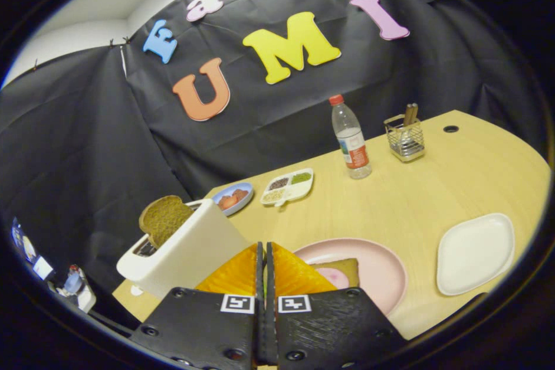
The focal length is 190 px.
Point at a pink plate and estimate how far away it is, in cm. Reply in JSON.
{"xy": [379, 269], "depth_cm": 18.9}
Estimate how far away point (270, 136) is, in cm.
86.1
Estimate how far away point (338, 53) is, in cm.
65.0
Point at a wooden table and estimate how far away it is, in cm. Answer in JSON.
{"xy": [420, 193], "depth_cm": 29.1}
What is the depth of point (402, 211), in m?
0.282
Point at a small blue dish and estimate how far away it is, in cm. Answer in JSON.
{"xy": [233, 197], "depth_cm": 63.6}
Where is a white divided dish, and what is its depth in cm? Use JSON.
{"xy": [288, 185], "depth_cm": 57.9}
